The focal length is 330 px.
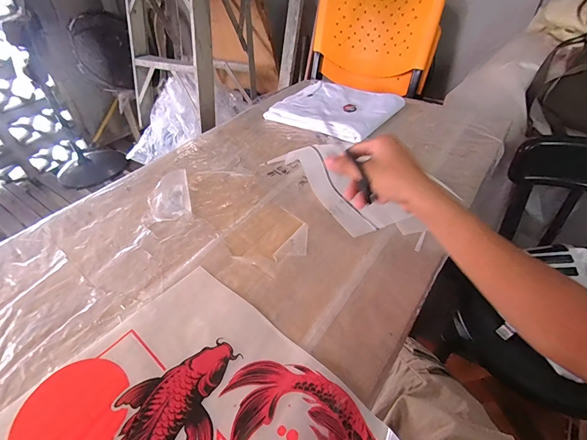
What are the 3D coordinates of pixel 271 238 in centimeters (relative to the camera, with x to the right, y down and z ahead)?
(-3.3, 2.8, 48.5)

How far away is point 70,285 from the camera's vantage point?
17.08 inches

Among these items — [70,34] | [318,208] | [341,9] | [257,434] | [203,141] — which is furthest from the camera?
[70,34]

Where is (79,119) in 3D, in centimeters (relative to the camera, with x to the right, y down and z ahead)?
(-137.0, -64.4, 209.0)

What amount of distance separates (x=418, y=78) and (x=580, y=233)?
27.98 inches

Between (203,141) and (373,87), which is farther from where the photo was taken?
(373,87)

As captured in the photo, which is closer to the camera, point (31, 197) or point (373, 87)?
point (373, 87)

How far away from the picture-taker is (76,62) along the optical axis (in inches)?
73.44

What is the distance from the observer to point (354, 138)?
2.179 ft

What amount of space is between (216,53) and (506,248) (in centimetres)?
164.9

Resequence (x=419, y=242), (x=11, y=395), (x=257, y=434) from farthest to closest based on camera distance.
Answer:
(x=419, y=242)
(x=11, y=395)
(x=257, y=434)

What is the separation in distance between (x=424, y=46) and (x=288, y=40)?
1.721 ft

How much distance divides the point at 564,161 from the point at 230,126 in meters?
0.76

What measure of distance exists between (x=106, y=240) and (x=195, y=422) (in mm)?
311

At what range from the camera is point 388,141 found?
0.39m

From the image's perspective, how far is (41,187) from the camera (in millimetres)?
2016

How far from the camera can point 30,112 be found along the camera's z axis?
2006mm

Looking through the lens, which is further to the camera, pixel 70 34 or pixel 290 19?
pixel 70 34

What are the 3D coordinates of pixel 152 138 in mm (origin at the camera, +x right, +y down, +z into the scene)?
(-604, -348, 1396)

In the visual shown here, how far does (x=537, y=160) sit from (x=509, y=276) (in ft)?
1.81

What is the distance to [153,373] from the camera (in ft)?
1.14

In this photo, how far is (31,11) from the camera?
1.61 metres

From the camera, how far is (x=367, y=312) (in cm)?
38.7
